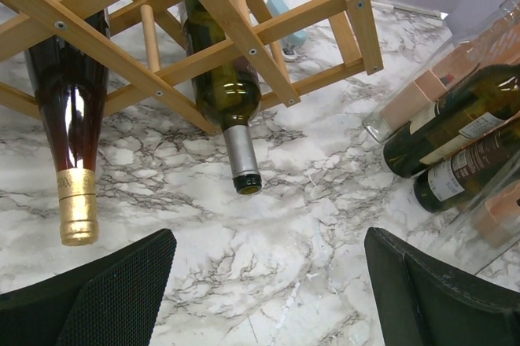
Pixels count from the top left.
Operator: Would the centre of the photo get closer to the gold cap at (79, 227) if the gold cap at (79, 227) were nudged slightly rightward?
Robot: yes
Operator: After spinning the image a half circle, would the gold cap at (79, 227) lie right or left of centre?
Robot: right
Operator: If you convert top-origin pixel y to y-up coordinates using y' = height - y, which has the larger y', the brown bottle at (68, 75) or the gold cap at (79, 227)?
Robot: the brown bottle
